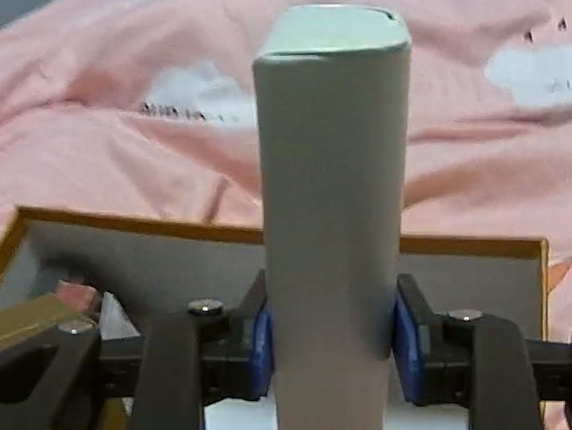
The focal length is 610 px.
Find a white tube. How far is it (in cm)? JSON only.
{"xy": [332, 68], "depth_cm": 9.7}
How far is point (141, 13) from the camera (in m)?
0.595
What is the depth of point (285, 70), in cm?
9.6
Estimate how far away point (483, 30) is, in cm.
58.2
